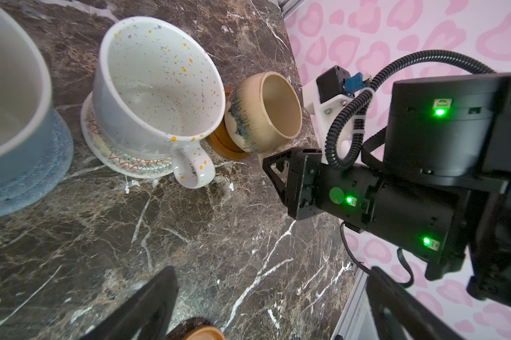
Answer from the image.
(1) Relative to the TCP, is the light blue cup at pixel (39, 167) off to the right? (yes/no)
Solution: No.
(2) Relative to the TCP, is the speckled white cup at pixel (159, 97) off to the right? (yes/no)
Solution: No.
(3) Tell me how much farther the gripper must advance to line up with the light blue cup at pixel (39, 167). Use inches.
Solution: 3.2 in.
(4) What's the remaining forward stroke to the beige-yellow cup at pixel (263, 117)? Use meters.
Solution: 0.167 m.
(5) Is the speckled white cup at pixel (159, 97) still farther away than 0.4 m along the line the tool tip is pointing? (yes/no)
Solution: No.
